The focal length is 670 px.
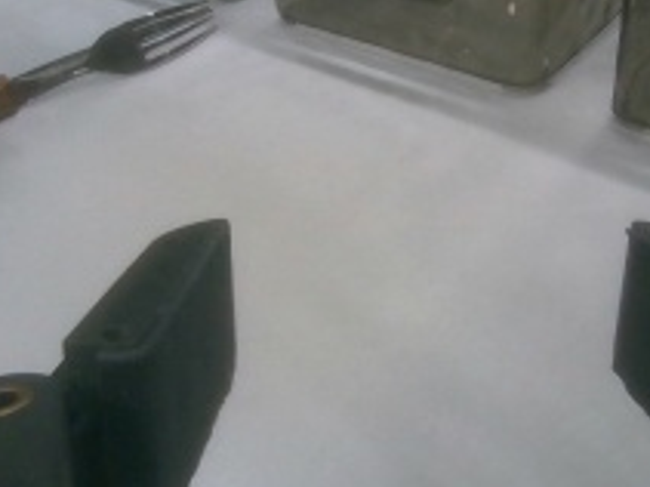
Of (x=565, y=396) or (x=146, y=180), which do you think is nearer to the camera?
(x=565, y=396)

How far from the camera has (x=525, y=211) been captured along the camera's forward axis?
21.0 cm

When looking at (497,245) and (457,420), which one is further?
(497,245)

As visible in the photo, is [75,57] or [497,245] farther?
[75,57]

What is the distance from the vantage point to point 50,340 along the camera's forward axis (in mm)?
211

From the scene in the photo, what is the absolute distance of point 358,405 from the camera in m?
0.174

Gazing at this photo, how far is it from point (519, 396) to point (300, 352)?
0.197 ft

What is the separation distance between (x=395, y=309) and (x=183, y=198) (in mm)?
98

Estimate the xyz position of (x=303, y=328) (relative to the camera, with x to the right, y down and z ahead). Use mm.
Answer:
(-6, 24, 195)

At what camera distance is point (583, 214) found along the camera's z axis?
204mm

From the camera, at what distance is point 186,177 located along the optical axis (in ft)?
0.846

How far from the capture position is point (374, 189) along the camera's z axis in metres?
0.232

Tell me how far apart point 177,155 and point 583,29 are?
16.9 cm

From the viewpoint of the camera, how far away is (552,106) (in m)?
0.245

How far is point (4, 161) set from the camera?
0.291 m

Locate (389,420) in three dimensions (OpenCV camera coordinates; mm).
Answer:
(16, 44, 168)

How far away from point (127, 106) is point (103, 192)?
61mm

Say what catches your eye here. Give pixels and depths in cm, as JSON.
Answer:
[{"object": "fork", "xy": [130, 41], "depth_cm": 32.7}]
